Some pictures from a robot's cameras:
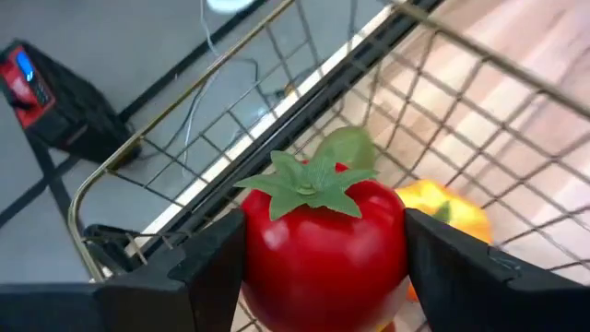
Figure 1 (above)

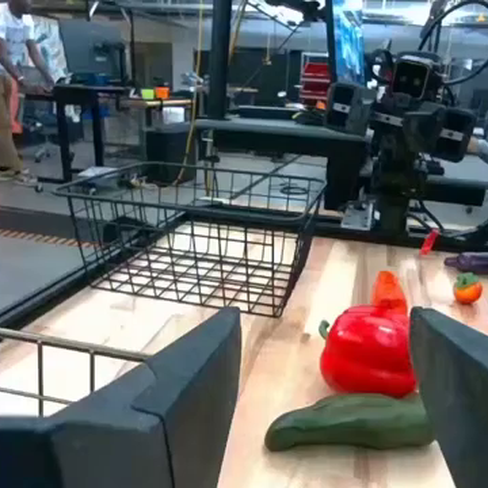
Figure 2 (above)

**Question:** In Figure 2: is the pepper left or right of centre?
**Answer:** right

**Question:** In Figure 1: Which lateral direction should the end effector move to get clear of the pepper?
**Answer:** left

